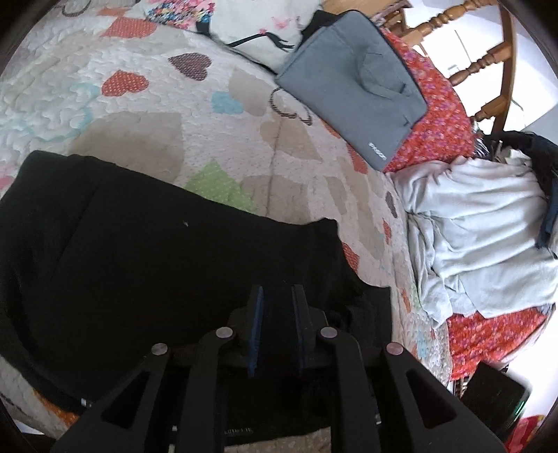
the depth at pixel column 309, row 173?
Options: 9.7 cm | 14.1 cm | 20.4 cm | 29.5 cm
29.5 cm
Say the depth of the grey laptop bag at column 352, row 80.
Options: 36.8 cm | 19.0 cm | 9.8 cm | 5.1 cm
36.8 cm
How far off is the red floral sheet at column 435, row 115 from whoever took this picture?
Options: 427.5 cm | 201.4 cm | 44.7 cm | 94.9 cm
44.7 cm
Given the heart-patterned quilt at column 146, row 118 and the black pants at column 167, row 264, return the one closer to the camera.
Options: the black pants | the heart-patterned quilt
the black pants
Depth to pixel column 292, row 236, please.
Options: 39.3 cm | 20.0 cm
20.0 cm
